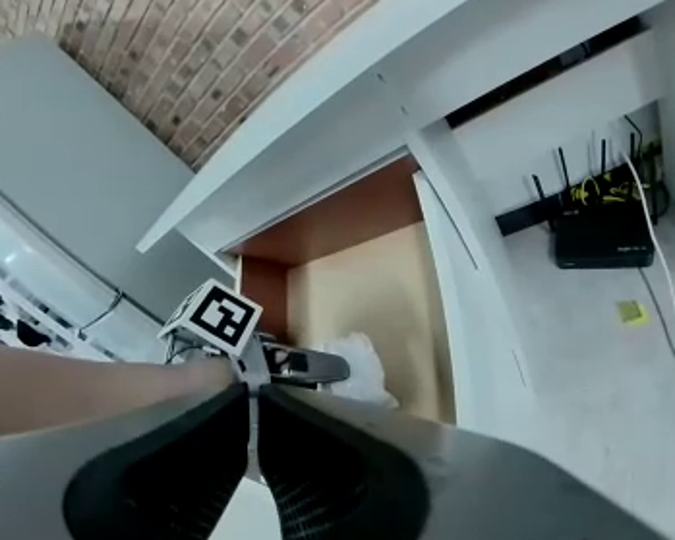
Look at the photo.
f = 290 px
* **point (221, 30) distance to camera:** 23 inches
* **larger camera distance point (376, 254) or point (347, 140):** point (376, 254)
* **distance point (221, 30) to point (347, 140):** 28 inches
